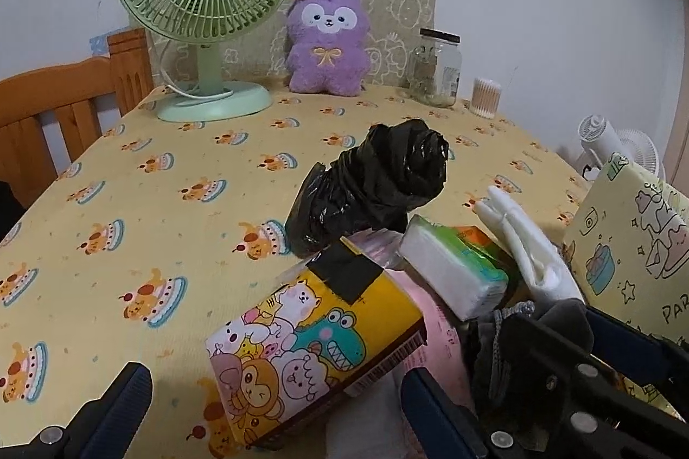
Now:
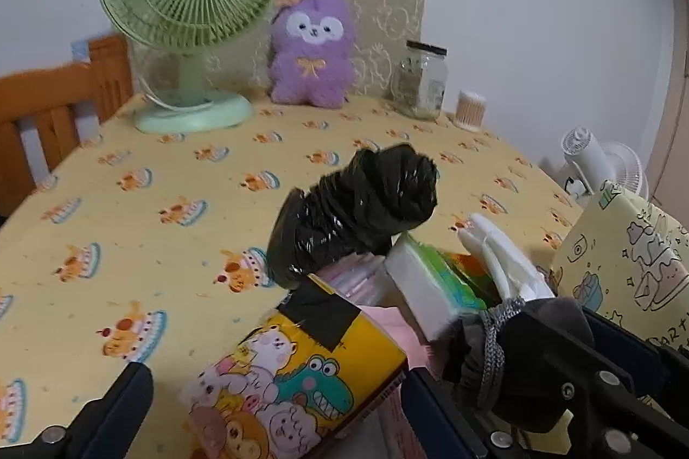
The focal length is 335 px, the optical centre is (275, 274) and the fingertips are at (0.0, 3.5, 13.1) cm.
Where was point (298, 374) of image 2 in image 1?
[316, 325]
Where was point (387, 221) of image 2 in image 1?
[395, 195]
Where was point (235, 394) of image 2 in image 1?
[256, 343]
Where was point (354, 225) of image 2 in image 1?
[365, 199]
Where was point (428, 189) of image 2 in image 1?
[436, 164]
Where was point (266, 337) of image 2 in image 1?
[292, 291]
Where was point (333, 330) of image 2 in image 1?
[355, 286]
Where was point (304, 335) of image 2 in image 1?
[328, 290]
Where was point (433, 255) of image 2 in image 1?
[449, 235]
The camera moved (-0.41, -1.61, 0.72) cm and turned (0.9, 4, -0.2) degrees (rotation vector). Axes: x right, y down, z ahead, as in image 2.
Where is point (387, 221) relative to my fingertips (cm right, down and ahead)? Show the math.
In image 1: (395, 195)
Lens distortion: too large to triangulate
Depth by eye ~ 13.8 cm
Right of the camera ~ 4.9 cm
Down from the camera ~ -2.3 cm
From the fingertips = (right, down, depth) - fingertips = (4.9, -2.3, 13.8) - (0.0, 3.5, 13.1) = (4.9, -5.8, 0.7) cm
Would the fingertips close on that exact spot? no
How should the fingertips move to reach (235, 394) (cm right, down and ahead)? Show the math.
In image 1: (256, 343)
Lens distortion: too large to triangulate
Depth by eye ~ 11.5 cm
Right of the camera ~ -1.4 cm
Down from the camera ~ 4.3 cm
From the fingertips = (right, down, depth) - fingertips = (-1.4, 4.3, 11.5) - (0.0, 3.5, 13.1) = (-1.4, 0.8, -1.6) cm
Would the fingertips close on that exact spot? yes
